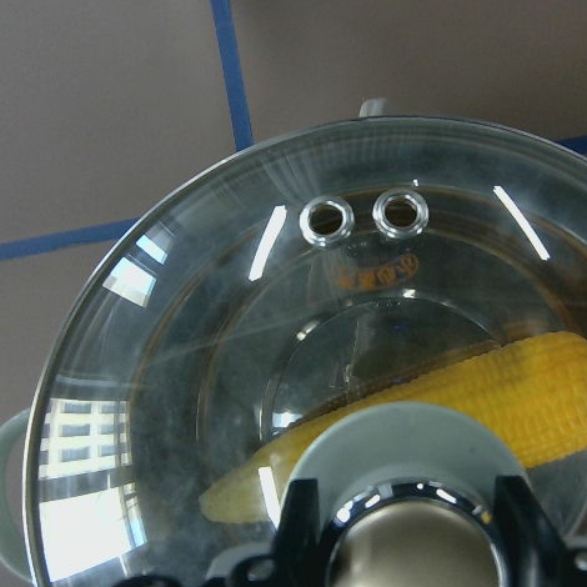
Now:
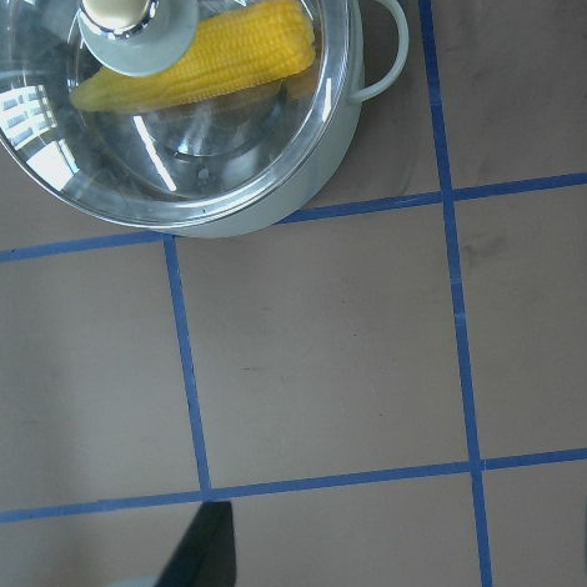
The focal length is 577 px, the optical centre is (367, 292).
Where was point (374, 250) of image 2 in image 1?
out of view
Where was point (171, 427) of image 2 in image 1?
out of view
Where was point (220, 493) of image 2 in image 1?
out of view
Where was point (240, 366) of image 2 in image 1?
out of view
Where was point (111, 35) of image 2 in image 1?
out of view
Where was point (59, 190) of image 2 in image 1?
out of view
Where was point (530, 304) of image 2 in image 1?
out of view
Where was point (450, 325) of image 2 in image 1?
out of view
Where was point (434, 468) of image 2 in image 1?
out of view
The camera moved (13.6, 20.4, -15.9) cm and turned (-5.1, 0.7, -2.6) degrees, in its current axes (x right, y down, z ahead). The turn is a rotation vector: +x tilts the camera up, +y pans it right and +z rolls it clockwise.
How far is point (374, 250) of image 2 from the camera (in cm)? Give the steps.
Match in image 1: out of view, so can't triangulate
Depth ~ 49.7 cm
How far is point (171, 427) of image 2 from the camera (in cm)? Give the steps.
Match in image 1: out of view, so can't triangulate
Depth ~ 51.9 cm
